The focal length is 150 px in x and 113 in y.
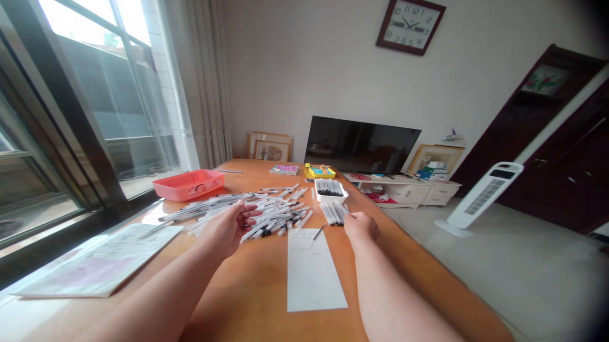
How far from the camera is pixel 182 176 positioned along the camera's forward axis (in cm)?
61.8

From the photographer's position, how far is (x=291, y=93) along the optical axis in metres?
1.56

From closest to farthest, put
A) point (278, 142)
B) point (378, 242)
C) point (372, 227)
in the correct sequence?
point (372, 227), point (378, 242), point (278, 142)

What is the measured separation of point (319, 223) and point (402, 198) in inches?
79.05

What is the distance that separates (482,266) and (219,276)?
2.94 metres

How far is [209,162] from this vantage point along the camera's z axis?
1190 mm

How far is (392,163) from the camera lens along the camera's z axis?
2.80 metres

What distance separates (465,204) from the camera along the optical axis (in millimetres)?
1717

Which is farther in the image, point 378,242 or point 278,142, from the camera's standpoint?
point 278,142

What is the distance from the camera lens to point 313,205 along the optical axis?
585 mm

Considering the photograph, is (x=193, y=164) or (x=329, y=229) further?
(x=193, y=164)

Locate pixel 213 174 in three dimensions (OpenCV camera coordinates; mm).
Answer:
(-423, -8, 695)

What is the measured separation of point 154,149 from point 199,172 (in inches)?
34.81

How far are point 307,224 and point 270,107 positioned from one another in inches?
68.11

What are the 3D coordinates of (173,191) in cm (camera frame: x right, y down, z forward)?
(-43.5, 7.2, 50.0)

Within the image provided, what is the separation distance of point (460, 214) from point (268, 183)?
2.21 metres

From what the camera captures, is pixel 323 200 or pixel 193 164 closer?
pixel 323 200

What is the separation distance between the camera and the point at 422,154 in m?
2.29

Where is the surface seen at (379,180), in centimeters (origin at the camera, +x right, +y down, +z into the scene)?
(92.4, 8.6, 189.7)

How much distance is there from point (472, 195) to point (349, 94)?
1.96 m

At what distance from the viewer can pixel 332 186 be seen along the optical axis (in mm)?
697

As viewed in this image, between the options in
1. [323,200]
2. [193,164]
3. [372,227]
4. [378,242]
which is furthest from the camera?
[193,164]

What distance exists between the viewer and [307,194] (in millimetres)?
679
